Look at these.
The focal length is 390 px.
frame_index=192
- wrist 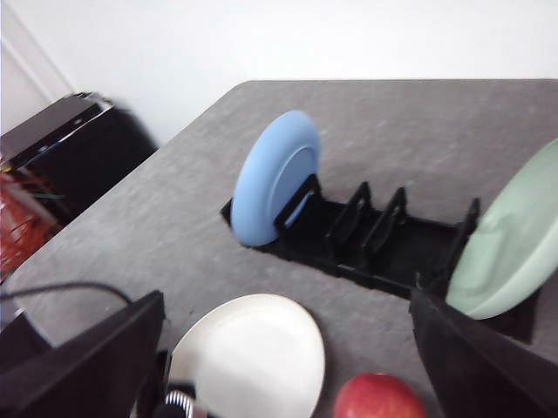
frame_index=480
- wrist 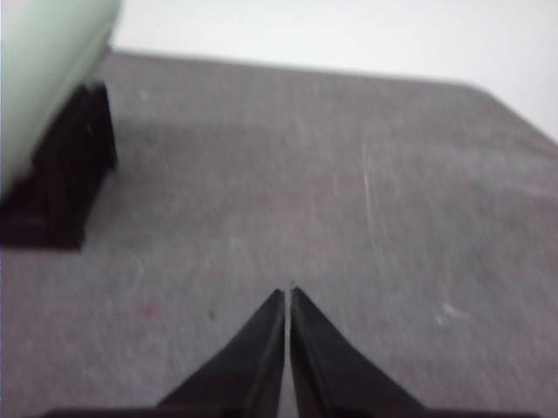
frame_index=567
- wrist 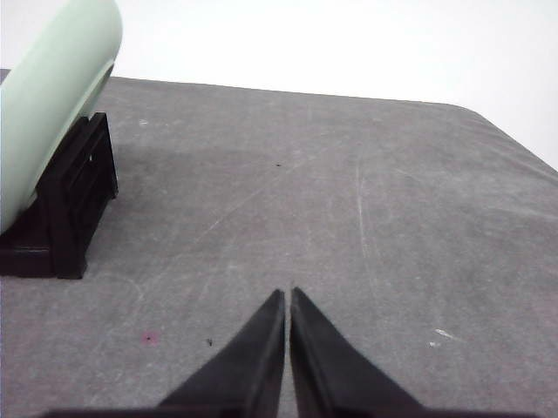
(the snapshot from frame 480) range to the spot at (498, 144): 49.2 cm
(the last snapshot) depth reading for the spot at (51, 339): 23.7 cm
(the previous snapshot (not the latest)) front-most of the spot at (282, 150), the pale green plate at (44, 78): the pale green plate at (44, 78)
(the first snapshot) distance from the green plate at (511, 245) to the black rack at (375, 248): 14.4 cm
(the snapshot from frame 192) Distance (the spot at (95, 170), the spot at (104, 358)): 183.2 cm
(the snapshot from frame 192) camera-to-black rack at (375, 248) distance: 48.4 cm
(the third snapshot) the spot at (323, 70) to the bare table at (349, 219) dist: 37.1 cm
